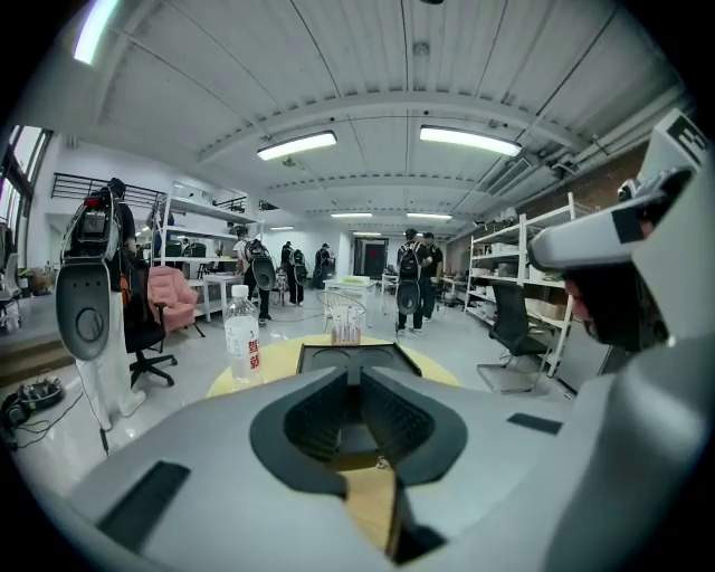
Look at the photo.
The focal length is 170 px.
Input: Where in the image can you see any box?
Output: (385, 355)
